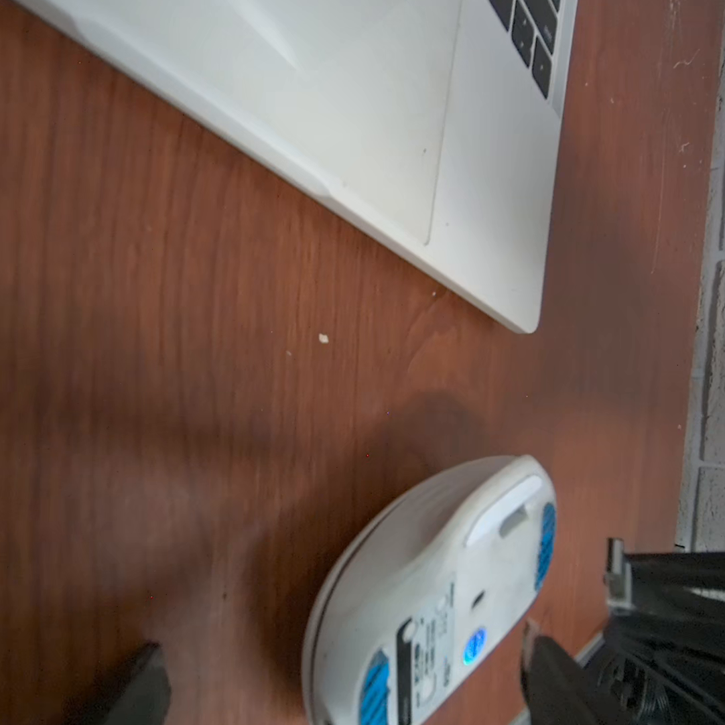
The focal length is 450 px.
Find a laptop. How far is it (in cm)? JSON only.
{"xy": [390, 92], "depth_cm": 12.5}
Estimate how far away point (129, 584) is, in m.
0.09
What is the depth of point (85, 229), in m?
0.08
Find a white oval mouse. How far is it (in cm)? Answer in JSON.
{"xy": [435, 580], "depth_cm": 11.7}
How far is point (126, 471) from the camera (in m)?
0.09
